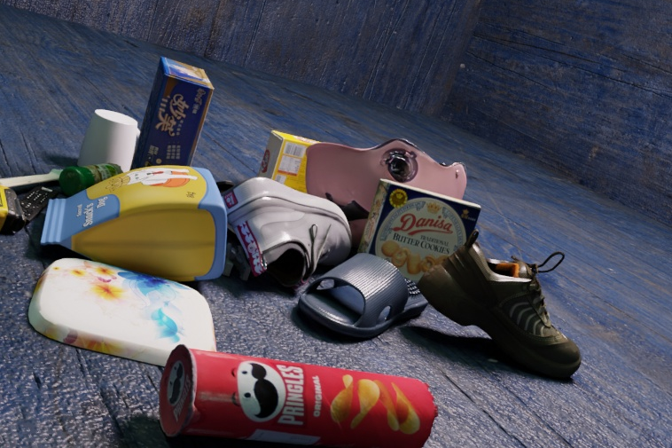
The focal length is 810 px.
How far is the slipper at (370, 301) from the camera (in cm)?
102.7
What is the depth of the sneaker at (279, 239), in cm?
107.0
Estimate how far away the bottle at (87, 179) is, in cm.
114.9
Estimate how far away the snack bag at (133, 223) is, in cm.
96.7
